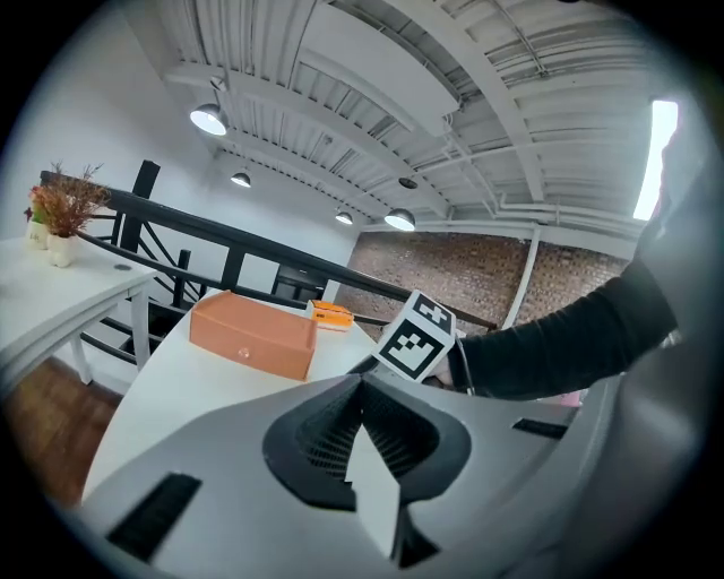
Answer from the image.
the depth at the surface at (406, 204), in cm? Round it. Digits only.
480
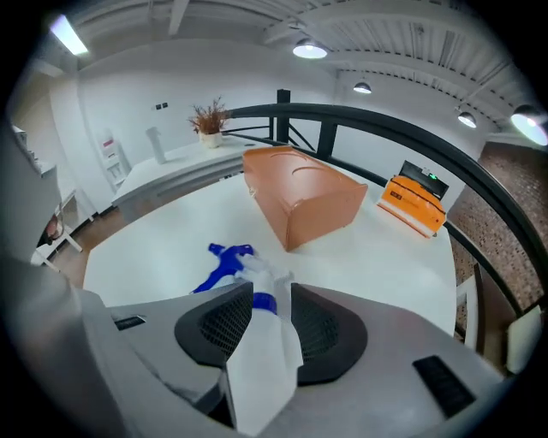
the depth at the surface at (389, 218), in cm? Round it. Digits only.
26
